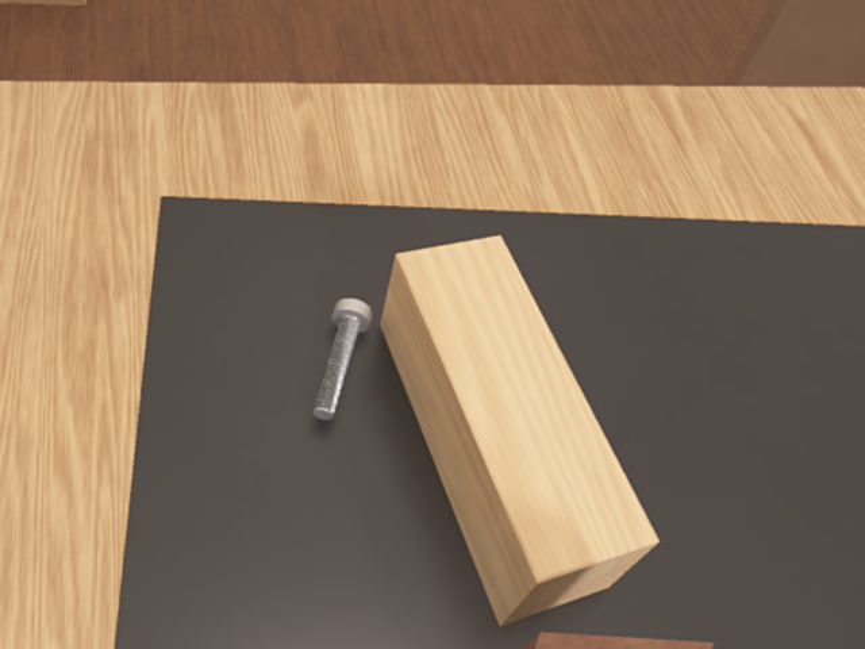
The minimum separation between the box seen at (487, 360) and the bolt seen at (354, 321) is 0.4 cm.
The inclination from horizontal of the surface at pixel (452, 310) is 0 deg.
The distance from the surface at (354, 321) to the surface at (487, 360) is 6.7 cm.
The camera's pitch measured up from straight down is 36 deg.
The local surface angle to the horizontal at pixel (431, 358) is 90 deg.
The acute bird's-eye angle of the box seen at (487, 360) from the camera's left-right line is 69 deg.
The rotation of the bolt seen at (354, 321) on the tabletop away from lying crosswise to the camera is 80 deg.
